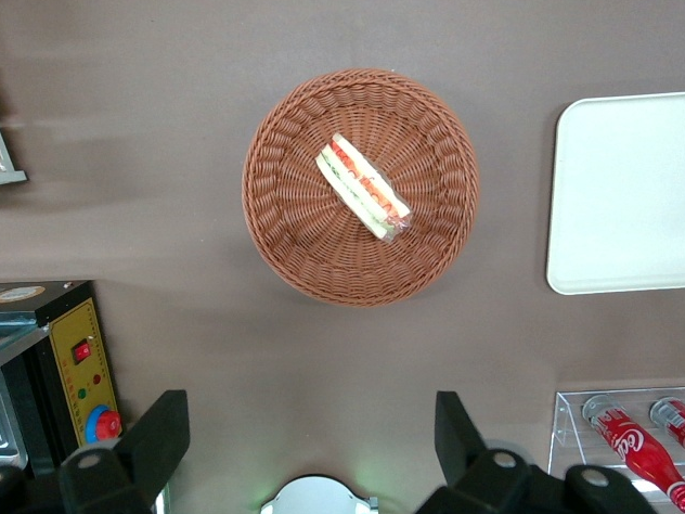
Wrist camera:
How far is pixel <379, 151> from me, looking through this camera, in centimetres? 53.4 centimetres
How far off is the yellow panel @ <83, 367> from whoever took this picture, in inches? 22.7 inches
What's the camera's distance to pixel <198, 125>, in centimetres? 55.3 centimetres
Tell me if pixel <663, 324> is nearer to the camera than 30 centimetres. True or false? false
